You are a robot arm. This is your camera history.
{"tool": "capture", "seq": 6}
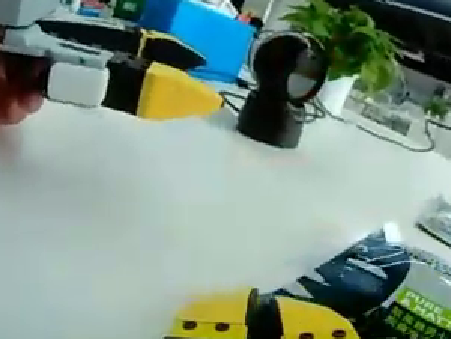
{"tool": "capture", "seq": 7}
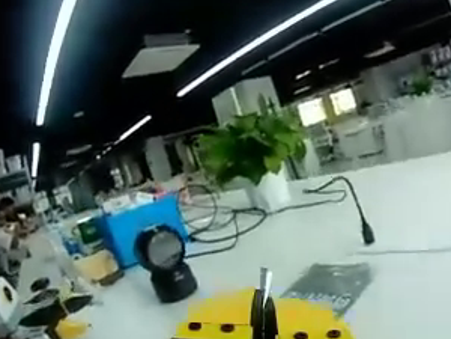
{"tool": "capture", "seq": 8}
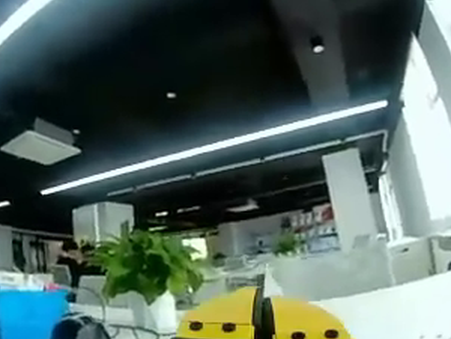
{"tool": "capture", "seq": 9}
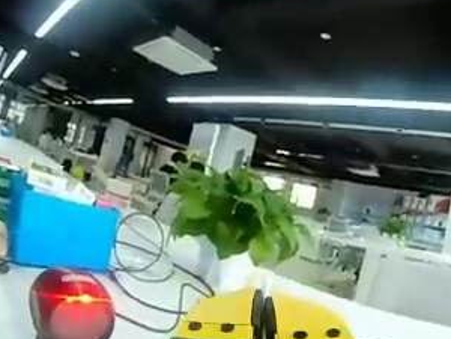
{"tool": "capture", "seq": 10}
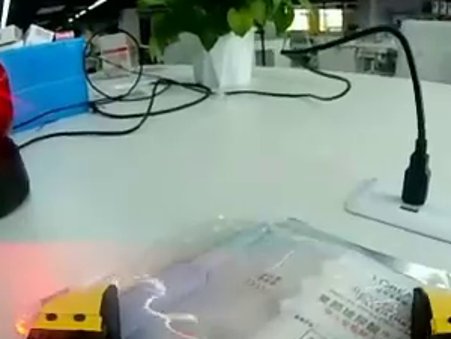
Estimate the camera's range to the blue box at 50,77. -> 51.2 cm
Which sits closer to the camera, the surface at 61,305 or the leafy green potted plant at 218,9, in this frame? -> the surface at 61,305
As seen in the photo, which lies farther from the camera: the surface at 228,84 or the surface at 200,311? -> the surface at 228,84
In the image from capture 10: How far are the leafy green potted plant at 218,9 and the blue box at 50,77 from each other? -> 34.6 cm
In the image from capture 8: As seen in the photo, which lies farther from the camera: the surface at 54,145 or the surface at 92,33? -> the surface at 54,145
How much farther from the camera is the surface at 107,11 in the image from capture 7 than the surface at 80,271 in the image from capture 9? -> 270.0 cm
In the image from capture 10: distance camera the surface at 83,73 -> 56.0 cm
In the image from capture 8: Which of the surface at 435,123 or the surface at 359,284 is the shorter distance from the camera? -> the surface at 359,284
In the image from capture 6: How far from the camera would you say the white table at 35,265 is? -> 11.3 cm
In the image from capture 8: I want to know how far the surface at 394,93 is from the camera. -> 363.8 cm
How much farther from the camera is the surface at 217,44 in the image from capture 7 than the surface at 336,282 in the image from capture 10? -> 443.8 cm
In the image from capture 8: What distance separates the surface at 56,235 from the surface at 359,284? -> 574.8 cm
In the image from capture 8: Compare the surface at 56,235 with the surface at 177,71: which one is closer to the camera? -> the surface at 177,71
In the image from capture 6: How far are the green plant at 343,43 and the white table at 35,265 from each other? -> 82.0 cm
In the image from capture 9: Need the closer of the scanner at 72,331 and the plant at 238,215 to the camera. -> the scanner
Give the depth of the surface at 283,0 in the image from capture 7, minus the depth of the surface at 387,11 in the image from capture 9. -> 145.1 cm
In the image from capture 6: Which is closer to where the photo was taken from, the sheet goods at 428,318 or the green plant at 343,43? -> the sheet goods
